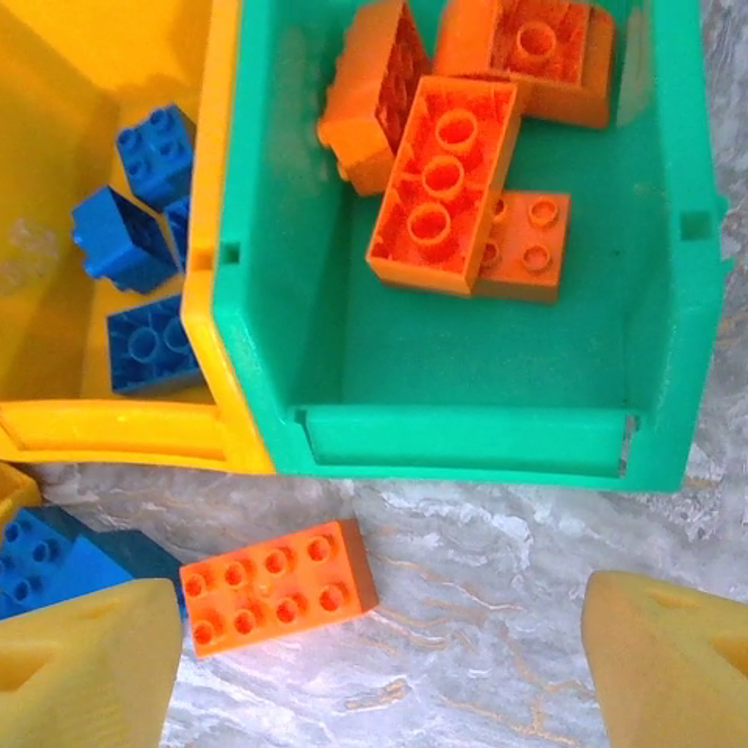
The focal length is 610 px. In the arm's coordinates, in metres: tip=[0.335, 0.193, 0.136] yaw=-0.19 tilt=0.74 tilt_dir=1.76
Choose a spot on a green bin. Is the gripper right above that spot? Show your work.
Green bin: at (343, 390)
Going straight down, the gripper lands at: (493, 557)
Offset right in the picture ≈ -0.050 m
Offset up in the picture ≈ 0.060 m
Picture right, in the arm's axes = (cos(yaw), sin(yaw)) = (cos(-0.19), sin(-0.19)) = (0.982, -0.189)
Picture up, in the arm's axes = (-sin(yaw), cos(yaw)) = (0.189, 0.982)
Move = offset right · picture right + offset up · picture up = -0.050 · (0.982, -0.189) + 0.060 · (0.189, 0.982) = (-0.038, 0.068) m
Target = tip + move = (0.335, 0.193) + (-0.038, 0.068) = (0.297, 0.261) m
Distance to move = √((-0.038)² + 0.068²) = 0.078 m
Lined up (within 0.02 m)? 0.078 ≥ 0.02, so no
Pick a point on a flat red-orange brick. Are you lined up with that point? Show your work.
Flat red-orange brick: at (279, 585)
Going straight down, the gripper lands at: (493, 557)
Offset right in the picture ≈ -0.070 m
Offset up in the picture ≈ -0.008 m
Picture right, in the arm's axes = (cos(yaw), sin(yaw)) = (cos(-0.19), sin(-0.19)) = (0.982, -0.189)
Picture up, in the arm's axes = (-sin(yaw), cos(yaw)) = (0.189, 0.982)
Move = offset right · picture right + offset up · picture up = -0.070 · (0.982, -0.189) + (-0.008) · (0.189, 0.982) = (-0.070, 0.005) m
Target = tip + move = (0.335, 0.193) + (-0.070, 0.005) = (0.265, 0.198) m
Distance to move = √((-0.070)² + 0.005²) = 0.070 m
Lined up (within 0.02 m)? 0.070 ≥ 0.02, so no
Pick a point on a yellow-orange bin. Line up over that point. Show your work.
Yellow-orange bin: at (30, 125)
Going straight down, the gripper lands at: (493, 557)
Offset right in the picture ≈ -0.163 m
Offset up in the picture ≈ 0.166 m
Picture right, in the arm's axes = (cos(yaw), sin(yaw)) = (cos(-0.19), sin(-0.19)) = (0.982, -0.189)
Picture up, in the arm's axes = (-sin(yaw), cos(yaw)) = (0.189, 0.982)
Move = offset right · picture right + offset up · picture up = -0.163 · (0.982, -0.189) + 0.166 · (0.189, 0.982) = (-0.129, 0.194) m
Target = tip + move = (0.335, 0.193) + (-0.129, 0.194) = (0.206, 0.387) m
Distance to move = √((-0.129)² + 0.194²) = 0.233 m
Lined up before the move (within 0.02 m)? 0.233 ≥ 0.02, so no
